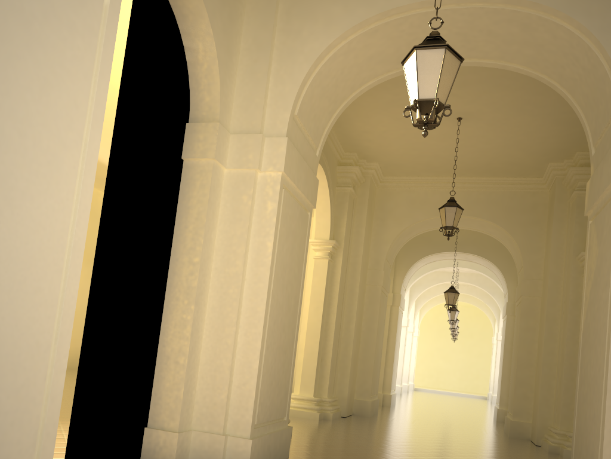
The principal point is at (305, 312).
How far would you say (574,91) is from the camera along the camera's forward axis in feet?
21.2

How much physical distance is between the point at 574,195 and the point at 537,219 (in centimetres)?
178

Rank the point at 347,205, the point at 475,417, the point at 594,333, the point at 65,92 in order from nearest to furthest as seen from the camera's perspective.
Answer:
the point at 65,92, the point at 594,333, the point at 347,205, the point at 475,417

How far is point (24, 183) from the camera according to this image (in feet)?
8.86

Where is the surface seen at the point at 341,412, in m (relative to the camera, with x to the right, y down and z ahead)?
(0.92, 2.53, 13.29)

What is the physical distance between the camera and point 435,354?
1560 inches

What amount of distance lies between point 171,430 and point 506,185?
11.3 m

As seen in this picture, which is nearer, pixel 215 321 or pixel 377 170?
pixel 215 321

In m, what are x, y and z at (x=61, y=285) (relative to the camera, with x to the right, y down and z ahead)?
(-1.42, -0.16, 3.04)

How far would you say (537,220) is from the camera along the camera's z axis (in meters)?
13.4

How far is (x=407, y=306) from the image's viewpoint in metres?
27.5

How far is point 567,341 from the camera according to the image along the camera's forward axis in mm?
11303

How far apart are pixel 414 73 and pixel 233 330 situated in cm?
333

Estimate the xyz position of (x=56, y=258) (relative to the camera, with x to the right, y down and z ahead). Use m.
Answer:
(-1.41, -0.31, 2.96)

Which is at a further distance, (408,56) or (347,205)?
(347,205)

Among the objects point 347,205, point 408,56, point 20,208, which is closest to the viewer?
point 20,208

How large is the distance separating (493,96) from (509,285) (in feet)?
30.2

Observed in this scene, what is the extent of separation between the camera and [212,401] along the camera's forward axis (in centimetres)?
607

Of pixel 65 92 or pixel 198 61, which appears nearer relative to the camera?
pixel 65 92

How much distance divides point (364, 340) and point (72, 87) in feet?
39.1

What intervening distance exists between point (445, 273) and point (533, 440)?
1573cm

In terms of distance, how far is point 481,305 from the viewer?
1334 inches

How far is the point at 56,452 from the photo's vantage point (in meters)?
6.05
